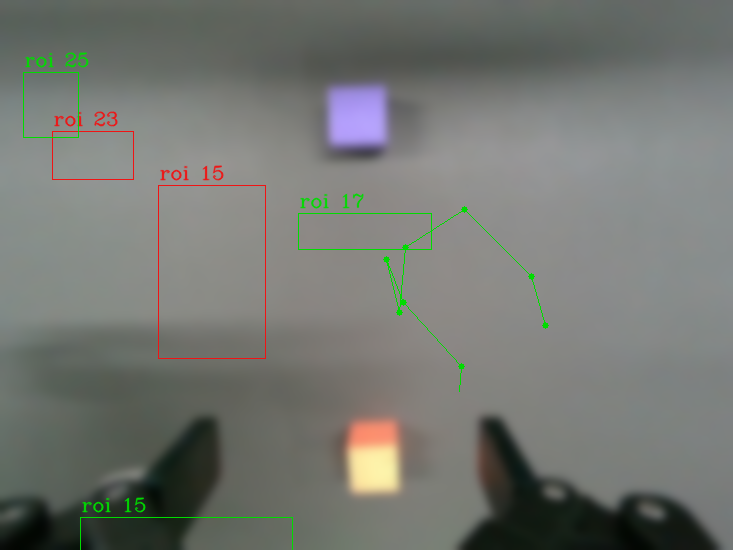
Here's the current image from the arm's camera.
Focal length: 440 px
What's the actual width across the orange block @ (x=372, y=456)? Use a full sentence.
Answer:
Measured across, the orange block @ (x=372, y=456) comes to 6.4cm.
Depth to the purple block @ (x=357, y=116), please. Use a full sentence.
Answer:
From where the picture was taken, the purple block @ (x=357, y=116) is about 47.8cm away.
